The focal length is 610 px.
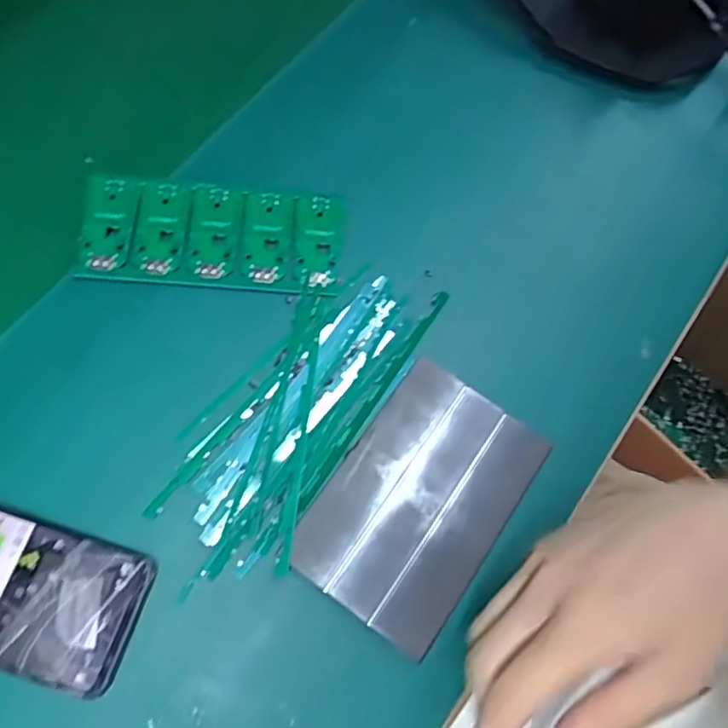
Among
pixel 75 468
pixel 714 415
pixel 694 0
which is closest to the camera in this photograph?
pixel 75 468

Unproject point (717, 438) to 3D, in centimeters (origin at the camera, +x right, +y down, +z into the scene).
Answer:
(63.0, 13.3, 108.1)

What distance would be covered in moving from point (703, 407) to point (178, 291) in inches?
41.72

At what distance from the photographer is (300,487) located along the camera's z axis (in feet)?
1.17

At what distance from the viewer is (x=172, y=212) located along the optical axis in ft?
1.32

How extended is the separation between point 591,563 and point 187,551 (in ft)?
0.71

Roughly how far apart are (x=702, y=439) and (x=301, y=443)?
0.95 metres

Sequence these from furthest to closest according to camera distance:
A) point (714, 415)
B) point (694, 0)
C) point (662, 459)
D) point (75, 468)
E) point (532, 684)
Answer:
point (714, 415), point (662, 459), point (694, 0), point (75, 468), point (532, 684)

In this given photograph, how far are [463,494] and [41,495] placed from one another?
24.7cm

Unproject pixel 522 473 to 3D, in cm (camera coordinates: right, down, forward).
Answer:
(9.6, 6.6, 36.8)

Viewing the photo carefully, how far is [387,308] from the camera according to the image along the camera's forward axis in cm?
39.9

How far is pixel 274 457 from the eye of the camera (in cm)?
36.2

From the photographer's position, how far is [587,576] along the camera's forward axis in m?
0.25

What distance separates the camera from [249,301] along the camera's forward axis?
393mm

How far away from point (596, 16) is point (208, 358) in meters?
0.39

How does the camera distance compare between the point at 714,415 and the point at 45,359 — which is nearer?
the point at 45,359

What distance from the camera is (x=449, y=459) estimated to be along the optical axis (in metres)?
0.37

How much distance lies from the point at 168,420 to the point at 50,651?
0.14 m

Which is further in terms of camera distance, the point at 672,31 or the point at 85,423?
the point at 672,31

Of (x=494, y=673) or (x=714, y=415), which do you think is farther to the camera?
(x=714, y=415)

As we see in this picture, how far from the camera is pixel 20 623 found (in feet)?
1.05

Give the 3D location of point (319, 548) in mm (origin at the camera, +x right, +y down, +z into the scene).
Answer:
(-26, 105, 347)

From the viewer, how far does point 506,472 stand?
367 mm
